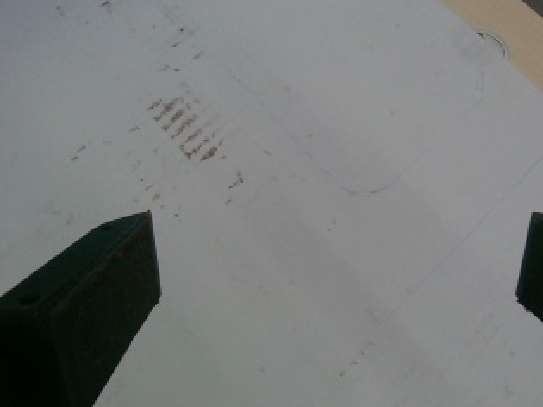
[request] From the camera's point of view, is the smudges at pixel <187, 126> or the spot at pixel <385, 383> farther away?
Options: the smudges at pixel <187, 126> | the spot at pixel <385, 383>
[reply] the smudges at pixel <187, 126>
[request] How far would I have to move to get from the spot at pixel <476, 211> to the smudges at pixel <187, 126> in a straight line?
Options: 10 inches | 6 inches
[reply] 10 inches
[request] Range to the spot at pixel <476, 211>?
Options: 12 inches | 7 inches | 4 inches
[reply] 12 inches
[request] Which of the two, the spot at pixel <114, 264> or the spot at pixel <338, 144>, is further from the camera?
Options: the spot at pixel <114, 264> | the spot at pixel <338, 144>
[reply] the spot at pixel <338, 144>
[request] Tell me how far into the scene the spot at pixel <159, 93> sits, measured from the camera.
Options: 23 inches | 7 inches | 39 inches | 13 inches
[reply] 13 inches
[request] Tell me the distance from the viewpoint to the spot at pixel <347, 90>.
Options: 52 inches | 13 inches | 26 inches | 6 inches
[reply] 13 inches
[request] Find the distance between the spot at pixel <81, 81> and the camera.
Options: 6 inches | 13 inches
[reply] 13 inches
